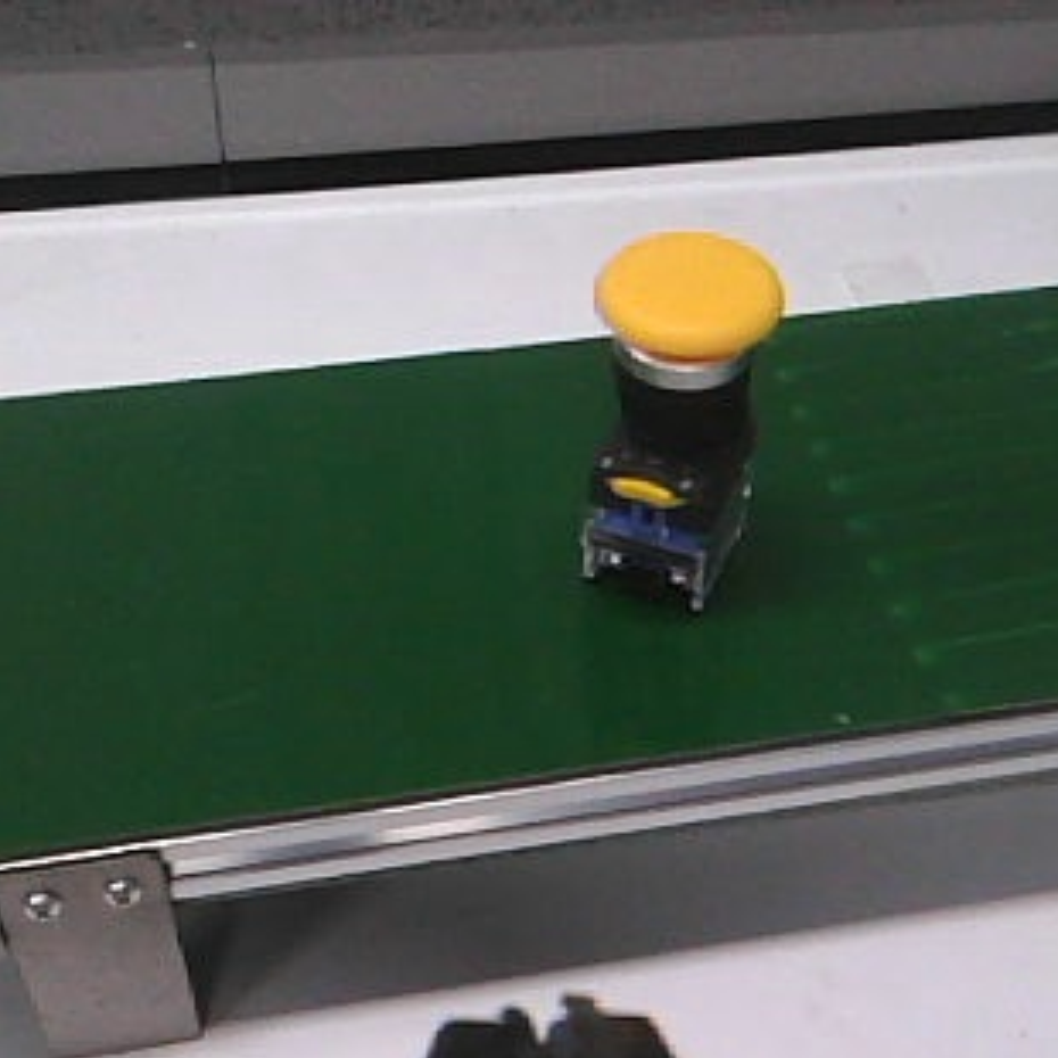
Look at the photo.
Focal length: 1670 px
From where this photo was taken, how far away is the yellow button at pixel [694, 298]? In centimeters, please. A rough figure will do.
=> 33 cm
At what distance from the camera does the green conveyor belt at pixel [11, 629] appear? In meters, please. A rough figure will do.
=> 0.37 m
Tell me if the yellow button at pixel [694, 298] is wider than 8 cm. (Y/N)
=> N
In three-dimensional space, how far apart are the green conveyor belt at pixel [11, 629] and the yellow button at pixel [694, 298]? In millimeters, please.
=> 166 mm
